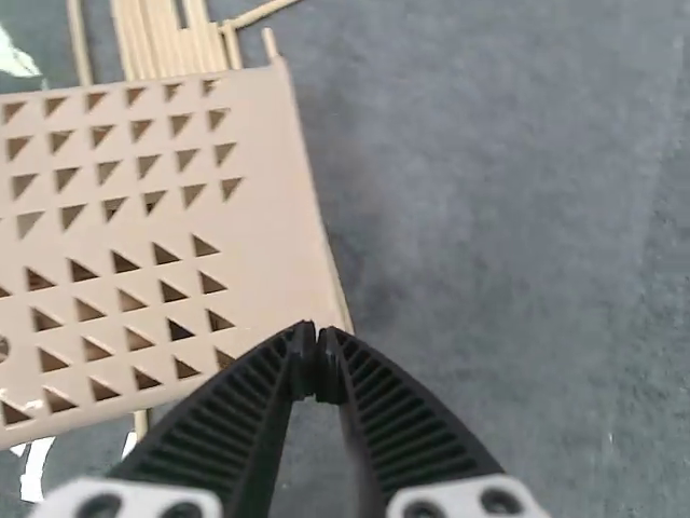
Tell me the distance between the camera and the surface at (167, 425). Reply in plain English.
The distance from the camera to the surface at (167, 425) comes out to 3.6 in.
Less than 8 in between the lens and the surface at (122, 68)? (yes/no)
no
does the surface at (456, 436) sit closer to the lens than the surface at (554, 190) does
(yes/no)
yes
Estimate the real-world distance between the surface at (167, 425) and the surface at (122, 68). Reply in plain English.
The surface at (167, 425) and the surface at (122, 68) are 10.1 in apart.
What depth would a depth sensor at the camera report for the surface at (32, 419)? Reply in plain English.
Measured from the camera, the surface at (32, 419) is 6.5 in away.
What is the distance between the camera and the surface at (263, 168)? Reply in plain English.
The z-distance from the camera to the surface at (263, 168) is 8.3 in.
From where this photo was taken, how far away is the surface at (268, 407)? Reply in plain English.
The distance from the camera to the surface at (268, 407) comes out to 3.9 in.
